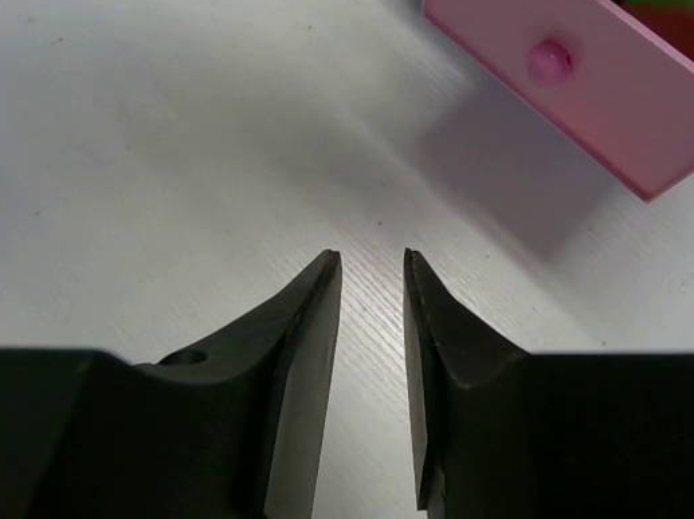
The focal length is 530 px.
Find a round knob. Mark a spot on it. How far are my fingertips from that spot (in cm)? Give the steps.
Where the fingertips would meet: at (371, 263), depth ≈ 14.9 cm
Round knob: at (549, 62), depth ≈ 22.0 cm
Forward = object depth − fingertip depth = 22.0 − 14.9 = 7.1 cm
Right of the fingertips ≈ 7.2 cm
Down from the fingertips ≈ -7.7 cm
Distance = √(forward² + right² + down²) = √(7.1² + 7.2² + (-7.7)²) = 12.7 cm
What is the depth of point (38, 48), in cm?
34.6
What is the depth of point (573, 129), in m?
0.25
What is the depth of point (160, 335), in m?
0.28
